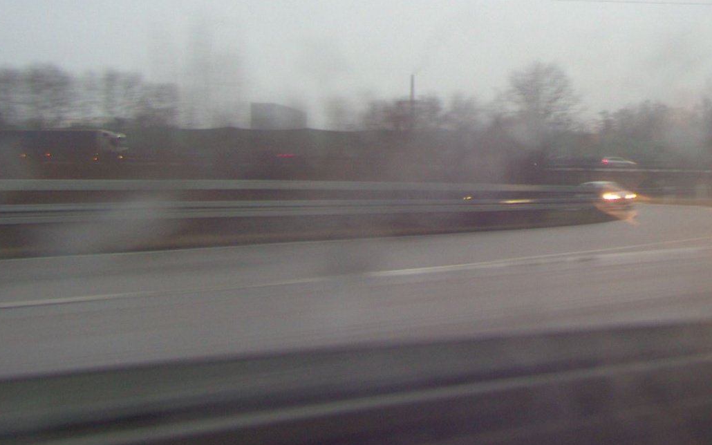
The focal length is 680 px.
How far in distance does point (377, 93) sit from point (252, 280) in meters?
27.2

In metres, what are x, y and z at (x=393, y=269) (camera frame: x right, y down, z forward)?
(0.52, 0.60, 9.31)

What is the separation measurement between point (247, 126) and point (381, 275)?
483 inches

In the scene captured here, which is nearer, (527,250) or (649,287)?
(649,287)

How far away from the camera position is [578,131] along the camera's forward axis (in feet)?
76.3

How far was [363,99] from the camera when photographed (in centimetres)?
3497

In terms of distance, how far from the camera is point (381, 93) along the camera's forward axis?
114 ft

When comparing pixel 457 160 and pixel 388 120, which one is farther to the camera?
pixel 388 120

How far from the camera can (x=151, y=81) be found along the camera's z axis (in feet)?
95.9

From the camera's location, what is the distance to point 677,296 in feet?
23.7

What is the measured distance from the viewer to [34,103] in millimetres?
16152

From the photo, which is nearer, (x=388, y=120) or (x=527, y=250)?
(x=527, y=250)

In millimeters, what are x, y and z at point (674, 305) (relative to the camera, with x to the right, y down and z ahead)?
(3338, 865, 6807)

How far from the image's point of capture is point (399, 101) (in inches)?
1417

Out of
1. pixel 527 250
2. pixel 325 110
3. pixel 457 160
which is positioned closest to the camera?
pixel 527 250

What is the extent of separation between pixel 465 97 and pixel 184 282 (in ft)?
59.8

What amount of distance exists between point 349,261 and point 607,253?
418cm

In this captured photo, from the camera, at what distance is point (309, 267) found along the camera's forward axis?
9.51 metres

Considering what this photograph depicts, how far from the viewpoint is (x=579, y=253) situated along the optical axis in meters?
10.6

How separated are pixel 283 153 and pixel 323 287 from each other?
12.5m

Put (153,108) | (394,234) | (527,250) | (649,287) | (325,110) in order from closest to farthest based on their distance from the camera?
(649,287), (527,250), (394,234), (153,108), (325,110)

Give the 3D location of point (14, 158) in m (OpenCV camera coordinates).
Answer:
(-7.25, -1.39, 16.18)

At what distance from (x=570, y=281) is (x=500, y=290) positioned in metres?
0.91
